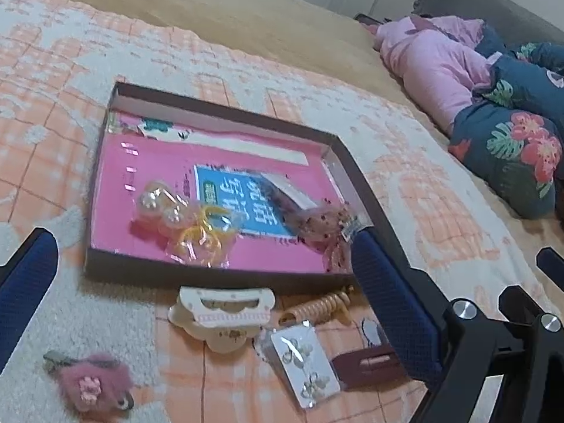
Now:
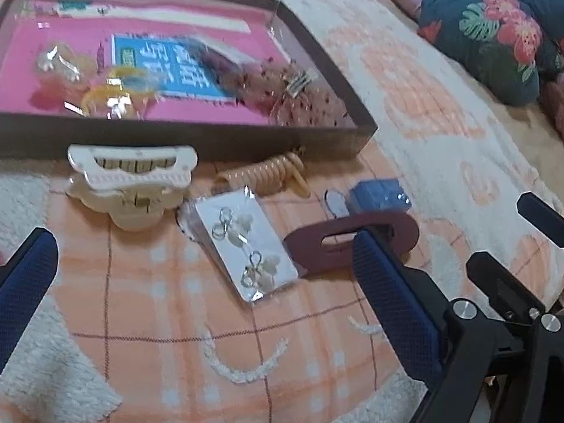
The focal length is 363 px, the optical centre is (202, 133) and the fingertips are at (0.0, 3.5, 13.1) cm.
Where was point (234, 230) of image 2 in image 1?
[297, 356]
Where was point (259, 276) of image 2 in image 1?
[314, 390]
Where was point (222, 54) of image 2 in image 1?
[290, 197]
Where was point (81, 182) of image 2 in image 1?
[185, 315]
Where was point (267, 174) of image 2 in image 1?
[323, 309]
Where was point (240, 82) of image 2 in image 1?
[303, 224]
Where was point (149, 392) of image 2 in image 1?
out of view
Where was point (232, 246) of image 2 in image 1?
[296, 368]
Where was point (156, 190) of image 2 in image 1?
[246, 327]
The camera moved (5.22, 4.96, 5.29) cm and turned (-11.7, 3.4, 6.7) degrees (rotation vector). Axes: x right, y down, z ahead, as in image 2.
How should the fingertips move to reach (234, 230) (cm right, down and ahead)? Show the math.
Match in image 1: (297, 356)
Lens distortion: too large to triangulate
Depth by eye ≈ 19.5 cm
Right of the camera ≈ 1.8 cm
Down from the camera ≈ 5.4 cm
Offset = (right, down, depth) - fingertips = (1.8, 5.4, 19.5) - (0.0, 3.5, 13.1) = (1.8, 1.9, 6.4) cm
Between the fingers? no
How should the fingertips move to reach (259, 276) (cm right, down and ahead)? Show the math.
Match in image 1: (314, 390)
Lens distortion: too large to triangulate
Depth by eye ≈ 17.9 cm
Right of the camera ≈ 3.0 cm
Down from the camera ≈ 7.5 cm
Offset = (right, down, depth) - fingertips = (3.0, 7.5, 17.9) - (0.0, 3.5, 13.1) = (3.0, 4.0, 4.8) cm
Between the fingers? no
